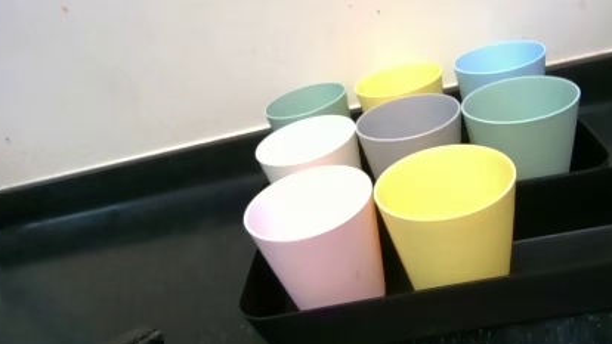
Jaw opening for the yellow cup at (444, 192)?
0.066 meters
Would the pink cup at (309, 216) go between two walls 0.042 meters apart?
no
Let me check the distance from the green cup at (318, 99) to the black tray at (611, 231).
0.273 meters
how far is it the pink cup at (309, 216) to the yellow cup at (444, 192)
0.086 meters
